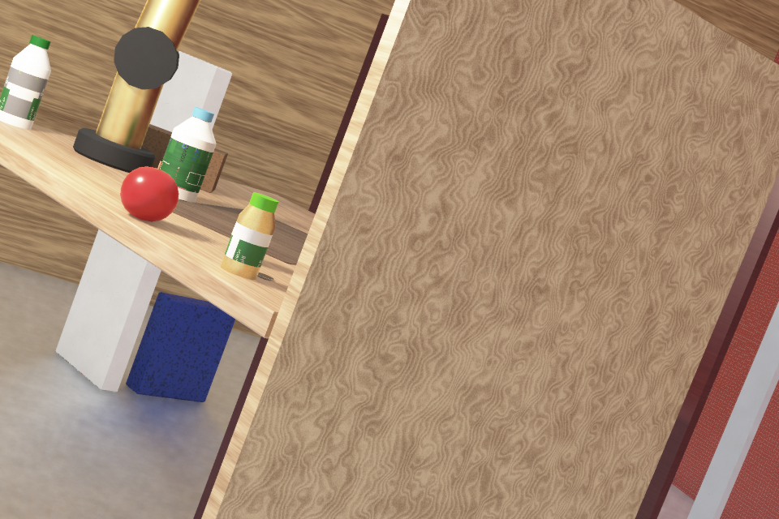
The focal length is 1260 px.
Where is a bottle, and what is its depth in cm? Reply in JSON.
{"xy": [190, 153], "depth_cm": 181.3}
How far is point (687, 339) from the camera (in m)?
1.70
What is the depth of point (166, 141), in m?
2.03
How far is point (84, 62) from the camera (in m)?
4.33
